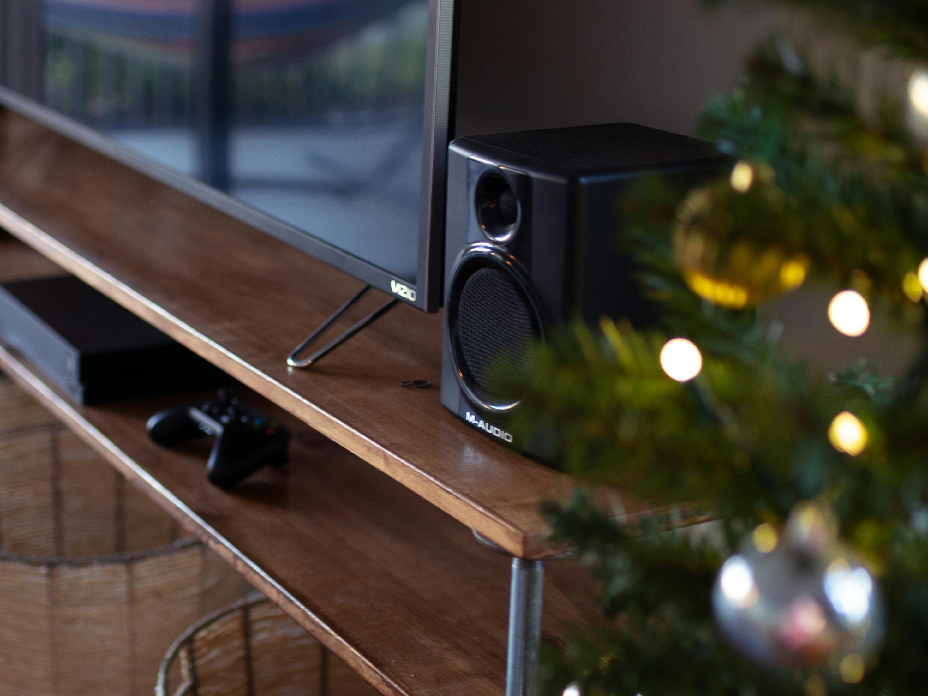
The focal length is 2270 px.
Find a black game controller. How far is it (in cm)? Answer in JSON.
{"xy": [228, 435], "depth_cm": 205.0}
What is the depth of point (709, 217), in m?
1.12
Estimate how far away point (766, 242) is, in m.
1.10
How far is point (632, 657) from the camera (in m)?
1.16
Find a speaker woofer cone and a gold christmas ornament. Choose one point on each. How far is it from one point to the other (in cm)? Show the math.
Speaker woofer cone: at (488, 323), depth: about 165.4 cm
Gold christmas ornament: at (730, 245), depth: about 110.9 cm
Gap across the image: about 5.0 cm
Depth gap = 165.4 - 110.9 = 54.5 cm
Straight-line distance = sqrt(gap across the image^2 + depth gap^2) = sqrt(5.0^2 + 54.5^2) = 54.7 cm
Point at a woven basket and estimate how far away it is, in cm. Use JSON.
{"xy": [57, 623], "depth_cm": 219.1}
